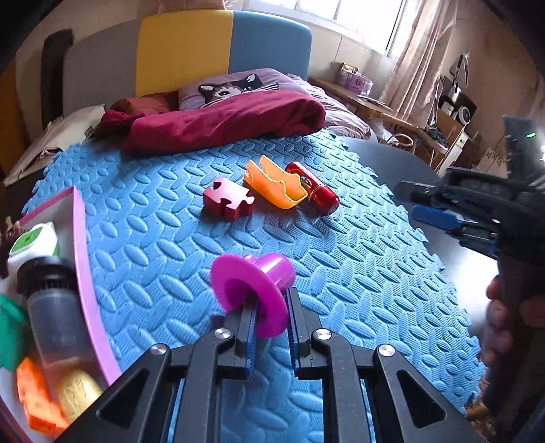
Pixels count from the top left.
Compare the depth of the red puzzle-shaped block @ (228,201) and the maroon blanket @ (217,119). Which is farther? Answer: the maroon blanket
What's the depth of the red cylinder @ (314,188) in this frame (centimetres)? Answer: 20.5 centimetres
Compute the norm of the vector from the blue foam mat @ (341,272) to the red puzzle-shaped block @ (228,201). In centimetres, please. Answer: 11.9 centimetres
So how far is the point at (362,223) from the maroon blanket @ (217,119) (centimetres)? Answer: 23.2 centimetres
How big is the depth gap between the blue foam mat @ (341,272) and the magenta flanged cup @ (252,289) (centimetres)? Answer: 7.6 centimetres
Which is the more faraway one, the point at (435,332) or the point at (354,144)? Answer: the point at (354,144)
